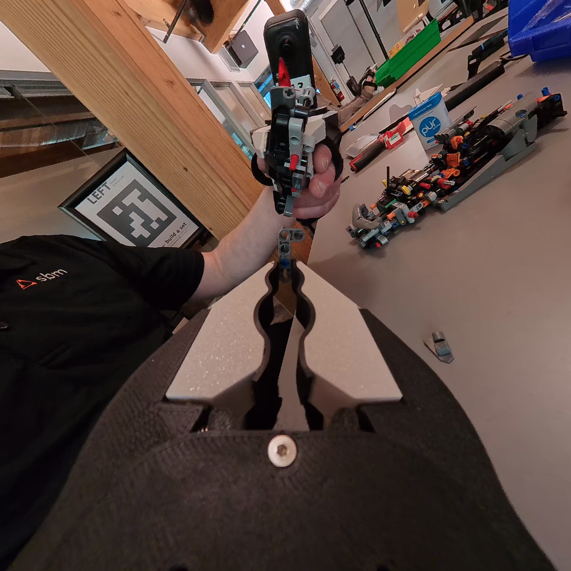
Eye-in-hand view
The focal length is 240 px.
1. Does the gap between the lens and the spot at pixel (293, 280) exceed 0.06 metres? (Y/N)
Y
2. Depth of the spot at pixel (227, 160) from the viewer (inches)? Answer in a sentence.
The spot at pixel (227, 160) is at a depth of 24.6 inches.
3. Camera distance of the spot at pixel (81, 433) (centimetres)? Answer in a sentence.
The depth of the spot at pixel (81, 433) is 21.4 centimetres.
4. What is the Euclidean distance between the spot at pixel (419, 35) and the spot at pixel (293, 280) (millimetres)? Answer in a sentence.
The segment joining the spot at pixel (419, 35) and the spot at pixel (293, 280) has a length of 1846 millimetres.
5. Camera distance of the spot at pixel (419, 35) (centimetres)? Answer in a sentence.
The spot at pixel (419, 35) appears at a camera distance of 124.3 centimetres.
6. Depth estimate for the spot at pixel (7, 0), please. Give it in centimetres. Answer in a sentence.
The depth of the spot at pixel (7, 0) is 46.8 centimetres.
